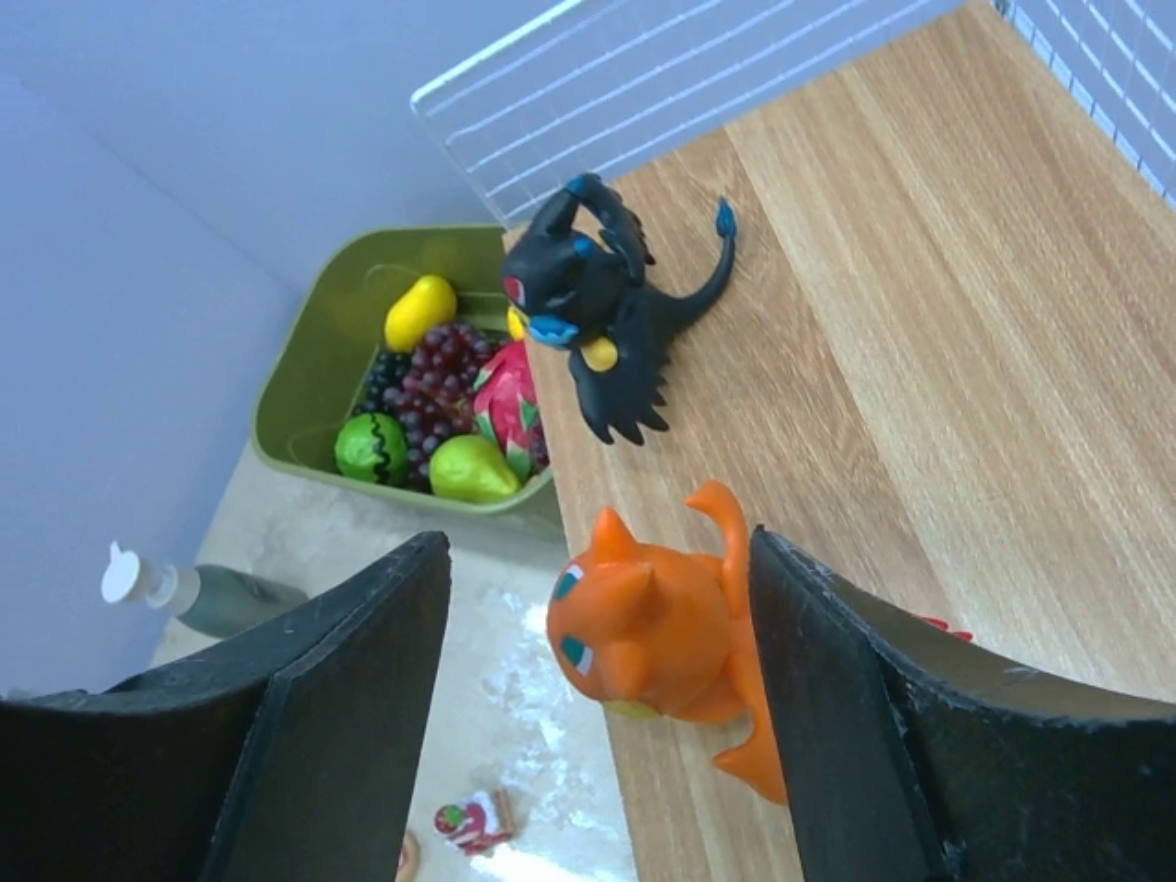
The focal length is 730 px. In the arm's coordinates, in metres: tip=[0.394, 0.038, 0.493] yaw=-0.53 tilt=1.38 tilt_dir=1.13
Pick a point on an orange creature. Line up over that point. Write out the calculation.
Orange creature: at (651, 633)
Spot straight below the gripper: (601, 543)
Error right in the picture ≈ 0.007 m
Error up in the picture ≈ -0.018 m
Picture right, in the arm's axes = (cos(yaw), sin(yaw)) = (cos(-0.53), sin(-0.53)) = (0.863, -0.506)
Picture up, in the arm's axes = (-sin(yaw), cos(yaw)) = (0.506, 0.863)
Move = error right * picture right + error up * picture up = 0.007 * (0.863, -0.506) + (-0.018) * (0.506, 0.863) = (-0.003, -0.019) m
Goal = tip + move = (0.394, 0.038) + (-0.003, -0.019) = (0.391, 0.019) m
Distance to move = sqrt((-0.003)^2 + (-0.019)^2) = 0.019 m
Lined up before the move (within 0.02 m)? 0.019 < 0.02, so yes
